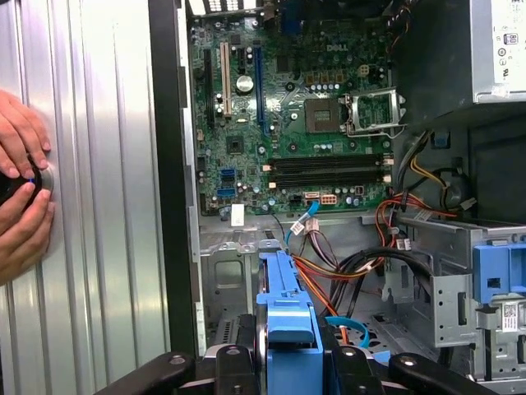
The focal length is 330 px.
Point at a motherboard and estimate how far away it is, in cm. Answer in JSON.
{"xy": [282, 98], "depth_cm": 40.3}
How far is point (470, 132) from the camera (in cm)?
42.0
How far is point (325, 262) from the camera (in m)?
0.415
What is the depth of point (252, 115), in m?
0.403
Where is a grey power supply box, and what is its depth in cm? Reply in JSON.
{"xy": [461, 53], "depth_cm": 27.9}
